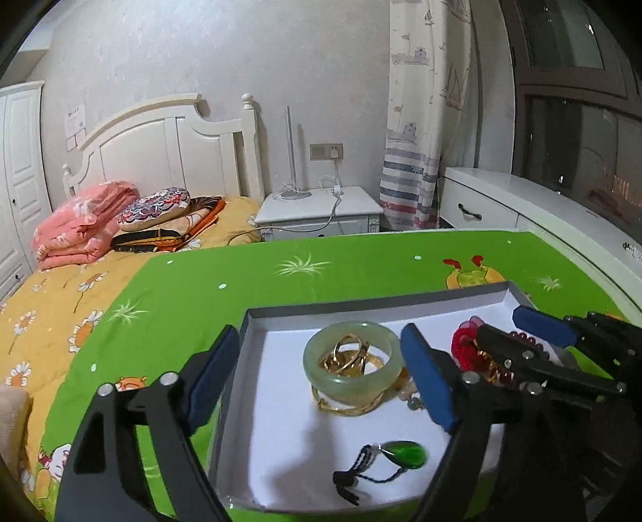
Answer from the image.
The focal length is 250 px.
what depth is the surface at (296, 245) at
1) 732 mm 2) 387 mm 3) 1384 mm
2
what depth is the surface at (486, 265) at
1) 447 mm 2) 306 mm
2
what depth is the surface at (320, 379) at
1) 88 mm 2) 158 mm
2
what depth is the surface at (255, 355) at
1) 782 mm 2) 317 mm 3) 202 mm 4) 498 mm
3
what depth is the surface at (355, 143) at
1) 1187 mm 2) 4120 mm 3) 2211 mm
1
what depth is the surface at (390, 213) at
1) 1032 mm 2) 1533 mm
1
